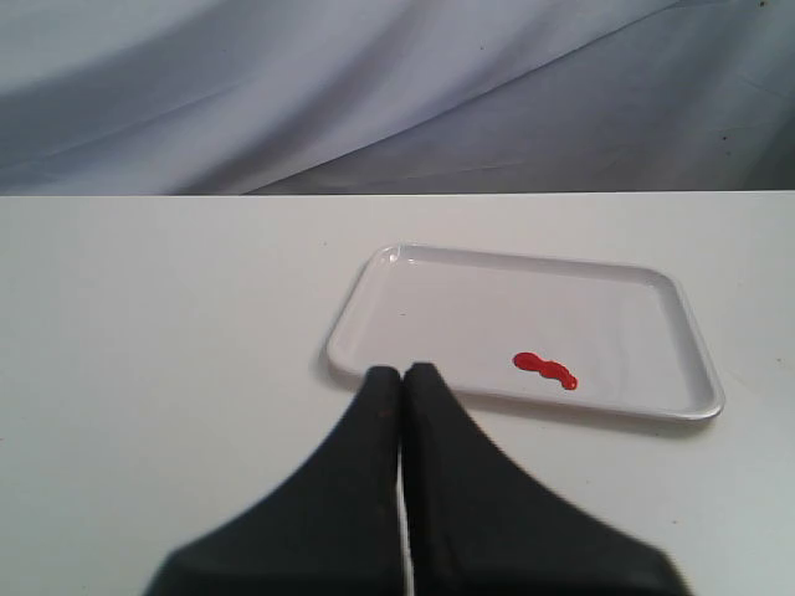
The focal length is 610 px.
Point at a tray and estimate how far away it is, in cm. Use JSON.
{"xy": [436, 298], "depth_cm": 51.1}
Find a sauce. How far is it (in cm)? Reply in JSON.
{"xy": [545, 369], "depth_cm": 43.0}
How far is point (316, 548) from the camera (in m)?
0.07
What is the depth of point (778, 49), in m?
1.12
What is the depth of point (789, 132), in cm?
118.4
